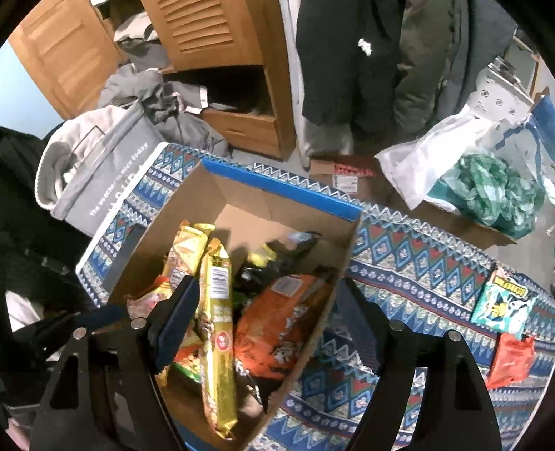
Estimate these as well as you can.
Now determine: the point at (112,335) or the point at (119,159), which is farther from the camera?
the point at (119,159)
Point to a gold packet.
(218,328)
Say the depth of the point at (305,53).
13.7 in
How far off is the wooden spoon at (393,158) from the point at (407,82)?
There isn't a wooden spoon in this view.
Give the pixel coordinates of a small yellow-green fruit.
The camera can't see the small yellow-green fruit from here.
